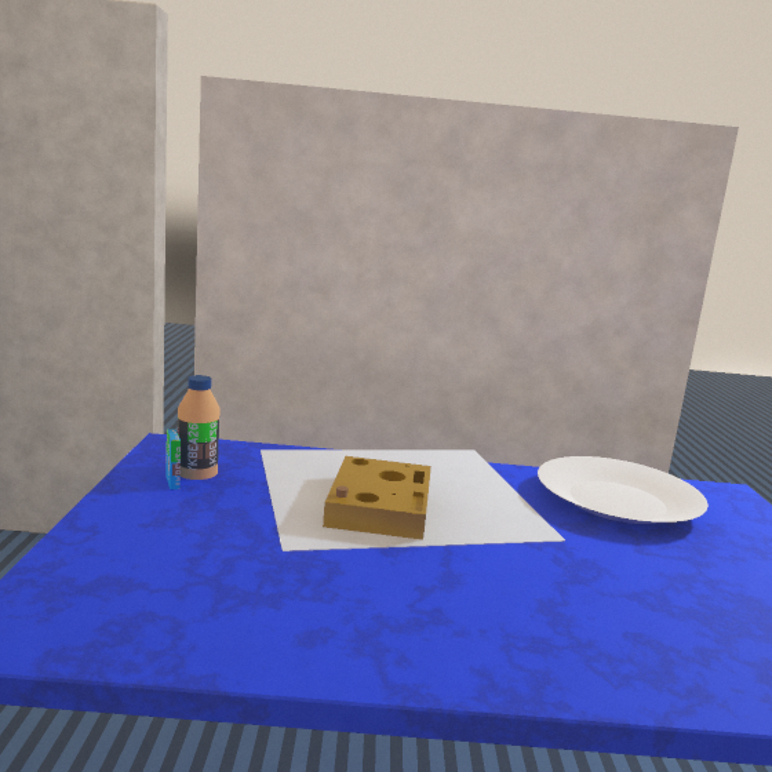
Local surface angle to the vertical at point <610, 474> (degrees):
68 degrees
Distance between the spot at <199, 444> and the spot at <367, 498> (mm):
239 mm
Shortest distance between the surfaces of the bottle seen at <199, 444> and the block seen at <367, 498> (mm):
169 mm
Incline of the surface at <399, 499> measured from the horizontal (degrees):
0 degrees
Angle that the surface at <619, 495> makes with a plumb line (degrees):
90 degrees
